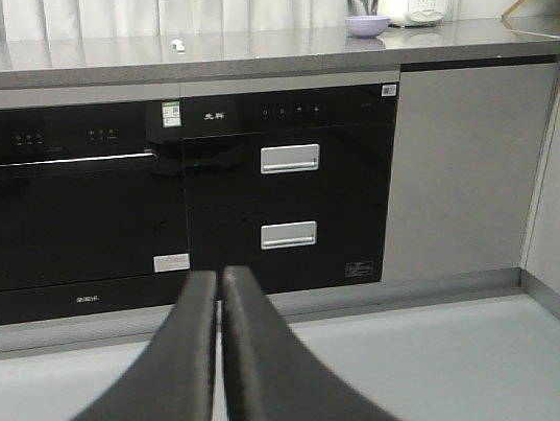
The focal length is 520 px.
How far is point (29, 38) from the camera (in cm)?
181.2
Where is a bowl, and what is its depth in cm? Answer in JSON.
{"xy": [371, 25], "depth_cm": 151.1}
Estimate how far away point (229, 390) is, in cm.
11.0
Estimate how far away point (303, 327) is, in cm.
158.9
